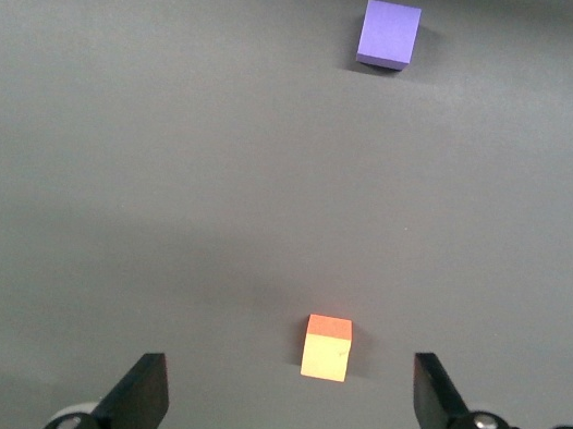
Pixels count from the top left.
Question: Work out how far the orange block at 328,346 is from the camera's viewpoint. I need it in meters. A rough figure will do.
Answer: Roughly 0.56m.

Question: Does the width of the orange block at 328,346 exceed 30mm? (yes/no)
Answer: yes

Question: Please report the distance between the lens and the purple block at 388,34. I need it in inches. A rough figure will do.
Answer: Close to 19in.

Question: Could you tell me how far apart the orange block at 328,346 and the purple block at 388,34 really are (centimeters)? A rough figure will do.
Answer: Around 40cm, point to point.

